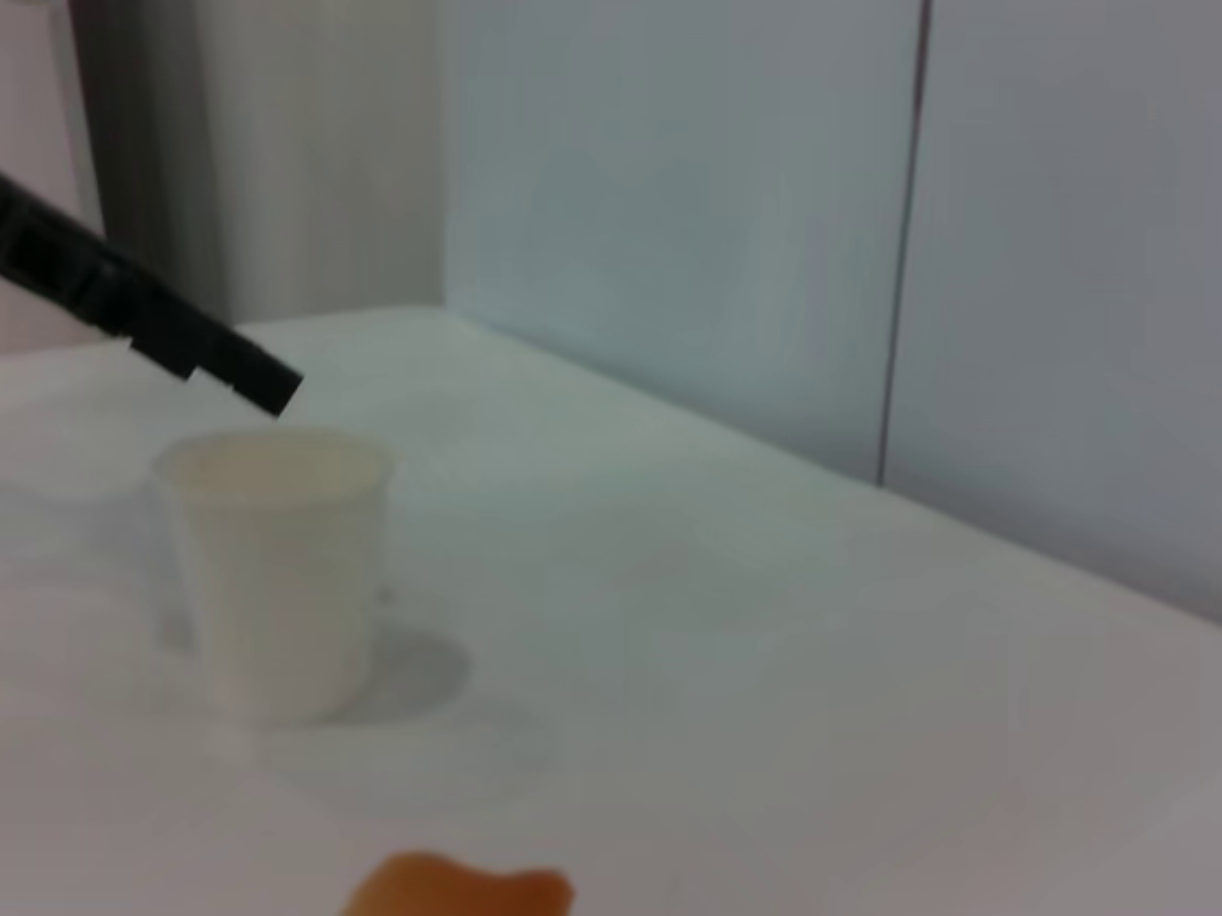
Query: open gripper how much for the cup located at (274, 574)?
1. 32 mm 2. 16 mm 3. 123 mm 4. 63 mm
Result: 4. 63 mm
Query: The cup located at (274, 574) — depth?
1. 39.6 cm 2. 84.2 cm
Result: 1. 39.6 cm
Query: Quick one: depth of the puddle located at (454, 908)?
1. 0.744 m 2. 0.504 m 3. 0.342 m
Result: 3. 0.342 m
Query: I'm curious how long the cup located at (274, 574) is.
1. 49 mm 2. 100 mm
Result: 2. 100 mm
